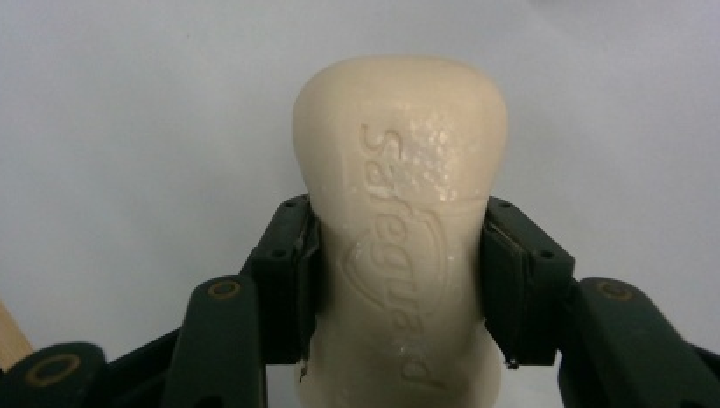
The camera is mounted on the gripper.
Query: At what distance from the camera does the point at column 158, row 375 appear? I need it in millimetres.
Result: 62
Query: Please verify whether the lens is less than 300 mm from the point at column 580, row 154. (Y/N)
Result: Y.
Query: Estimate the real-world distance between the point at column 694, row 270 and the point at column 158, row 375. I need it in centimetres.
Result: 19.4
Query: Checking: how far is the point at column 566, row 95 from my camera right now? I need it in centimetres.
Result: 15.8
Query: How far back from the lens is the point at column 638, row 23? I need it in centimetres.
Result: 15.9
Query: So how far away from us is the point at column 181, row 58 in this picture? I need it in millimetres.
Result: 160
